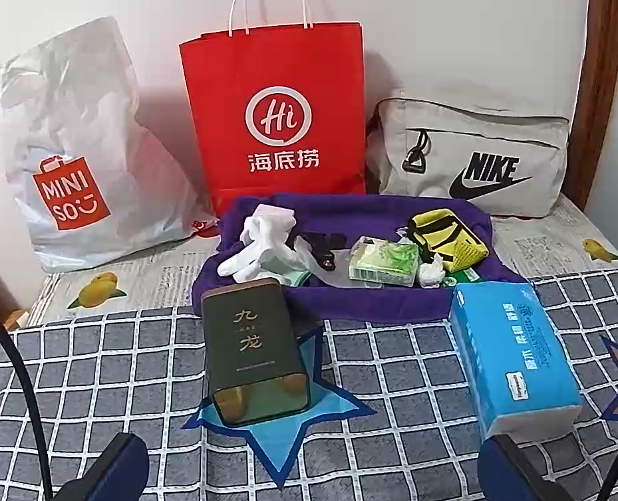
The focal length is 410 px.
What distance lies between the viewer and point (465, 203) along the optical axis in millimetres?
565

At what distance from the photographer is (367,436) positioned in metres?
0.320

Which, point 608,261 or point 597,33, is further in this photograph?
point 597,33

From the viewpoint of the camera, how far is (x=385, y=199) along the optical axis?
1.897 feet

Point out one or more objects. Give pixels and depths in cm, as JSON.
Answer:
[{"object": "red paper bag", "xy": [277, 106], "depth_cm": 51.2}, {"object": "dark green tin", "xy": [254, 353], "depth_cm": 32.6}, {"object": "grey pouch", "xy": [477, 156], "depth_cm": 55.6}, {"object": "white plastic bag", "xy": [81, 146], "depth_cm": 41.9}]

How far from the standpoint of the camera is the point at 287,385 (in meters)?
0.319

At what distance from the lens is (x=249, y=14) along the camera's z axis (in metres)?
0.549

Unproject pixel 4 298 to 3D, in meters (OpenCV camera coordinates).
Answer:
(-0.698, 0.076, 0.745)

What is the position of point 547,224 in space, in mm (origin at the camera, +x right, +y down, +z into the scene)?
(389, -57, 593)

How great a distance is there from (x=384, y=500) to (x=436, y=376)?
141 mm

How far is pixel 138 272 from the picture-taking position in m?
0.524

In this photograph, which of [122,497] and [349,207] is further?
[349,207]

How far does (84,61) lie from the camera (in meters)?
0.373

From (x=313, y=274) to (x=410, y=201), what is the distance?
0.654 ft

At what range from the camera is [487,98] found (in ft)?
1.931

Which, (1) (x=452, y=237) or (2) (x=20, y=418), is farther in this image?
(1) (x=452, y=237)

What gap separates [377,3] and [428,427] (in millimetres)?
601

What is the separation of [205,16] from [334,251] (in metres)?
0.412
